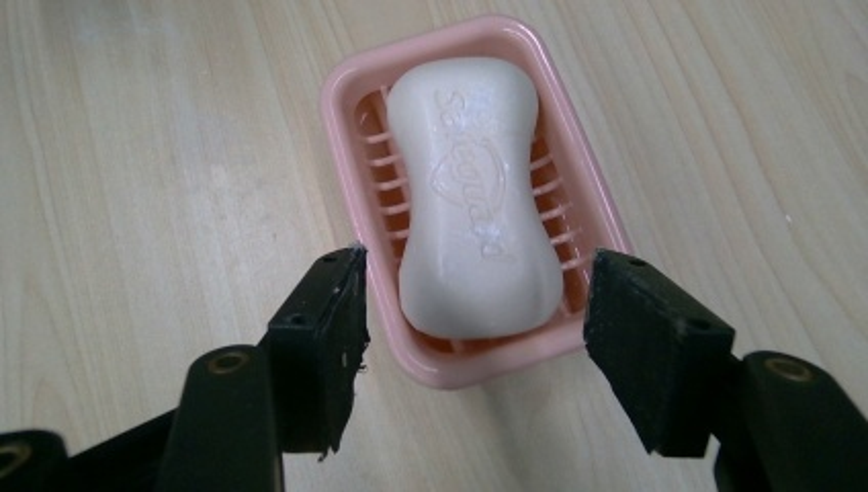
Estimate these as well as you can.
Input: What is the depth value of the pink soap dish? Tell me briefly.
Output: The pink soap dish sits about 14.0cm away.
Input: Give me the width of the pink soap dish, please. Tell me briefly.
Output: It's about 8.3cm across.
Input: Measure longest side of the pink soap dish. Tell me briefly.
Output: I'd say 11.7cm.
